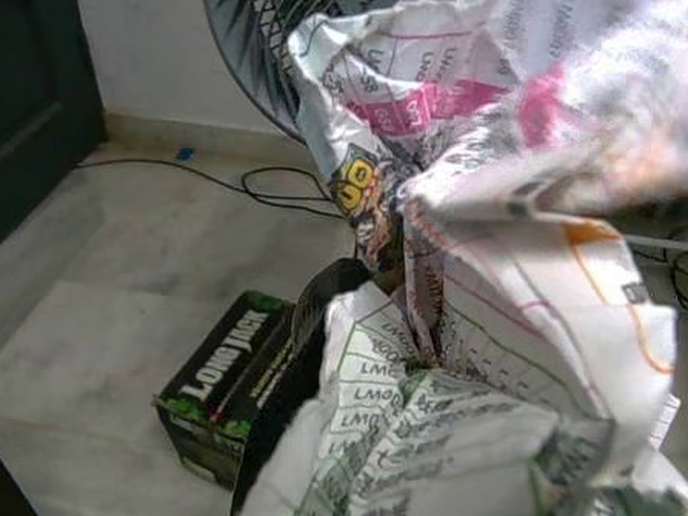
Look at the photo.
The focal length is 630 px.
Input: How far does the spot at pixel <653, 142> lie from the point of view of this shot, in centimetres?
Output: Maybe 7.2 centimetres.
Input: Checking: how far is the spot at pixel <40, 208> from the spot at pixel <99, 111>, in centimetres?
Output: Just about 28.0 centimetres.
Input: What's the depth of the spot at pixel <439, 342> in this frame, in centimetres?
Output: Somewhere near 7.4 centimetres.
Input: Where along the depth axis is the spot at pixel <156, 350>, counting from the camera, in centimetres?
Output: I'd estimate 103.6 centimetres.
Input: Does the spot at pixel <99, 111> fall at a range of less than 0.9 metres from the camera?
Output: no
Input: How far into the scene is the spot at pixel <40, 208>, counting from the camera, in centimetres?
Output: It's 129.0 centimetres away.
